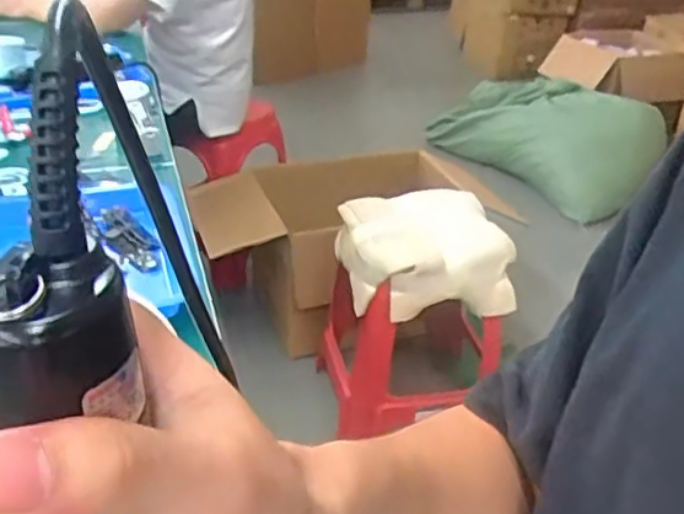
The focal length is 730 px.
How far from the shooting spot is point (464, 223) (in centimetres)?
149.1

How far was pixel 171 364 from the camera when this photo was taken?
196 millimetres

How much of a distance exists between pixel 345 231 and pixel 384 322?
0.708ft

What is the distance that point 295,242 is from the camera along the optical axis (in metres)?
1.679

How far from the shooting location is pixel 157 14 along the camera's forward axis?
168.3 centimetres

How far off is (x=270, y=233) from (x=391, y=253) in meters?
0.371

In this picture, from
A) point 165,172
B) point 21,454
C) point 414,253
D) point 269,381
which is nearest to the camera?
point 21,454

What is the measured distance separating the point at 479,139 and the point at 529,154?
0.218m

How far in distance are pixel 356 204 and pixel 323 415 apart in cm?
59.3

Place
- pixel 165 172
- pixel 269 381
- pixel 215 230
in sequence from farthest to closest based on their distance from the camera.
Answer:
pixel 269 381 > pixel 215 230 > pixel 165 172

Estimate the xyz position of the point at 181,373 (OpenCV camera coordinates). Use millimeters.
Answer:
(-43, 31, 195)

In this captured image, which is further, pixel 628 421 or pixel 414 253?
pixel 414 253

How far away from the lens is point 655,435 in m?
0.273

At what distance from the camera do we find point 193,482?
154 mm

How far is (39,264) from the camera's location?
149mm

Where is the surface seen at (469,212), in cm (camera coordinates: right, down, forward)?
(26.2, -9.2, 152.1)

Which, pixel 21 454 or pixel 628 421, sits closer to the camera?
pixel 21 454

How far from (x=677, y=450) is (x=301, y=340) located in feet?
5.090

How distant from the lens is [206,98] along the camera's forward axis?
1851 millimetres

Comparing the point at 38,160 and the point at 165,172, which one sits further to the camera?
the point at 165,172

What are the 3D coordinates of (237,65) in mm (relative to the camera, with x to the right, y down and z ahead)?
(-274, -500, 1911)

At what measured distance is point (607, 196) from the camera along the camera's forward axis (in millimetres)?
2620

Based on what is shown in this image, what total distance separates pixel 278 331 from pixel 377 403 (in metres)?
0.499
